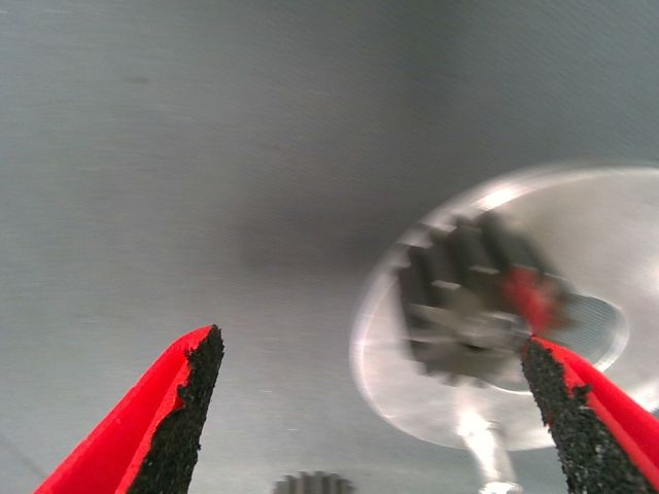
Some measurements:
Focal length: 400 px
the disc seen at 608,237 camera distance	0.11 meters.
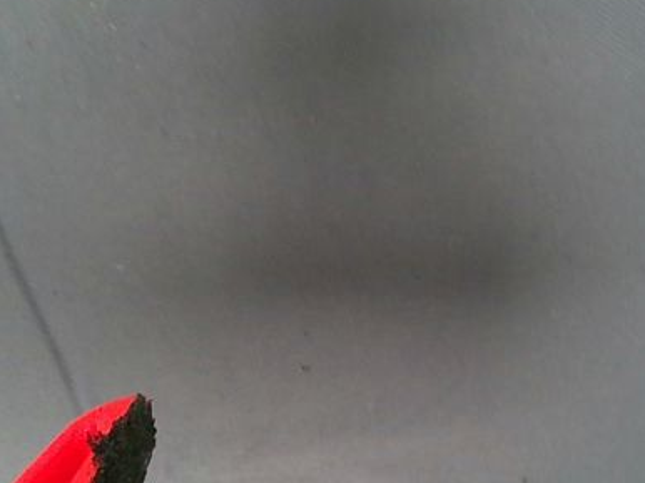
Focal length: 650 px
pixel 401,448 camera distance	0.21 meters.
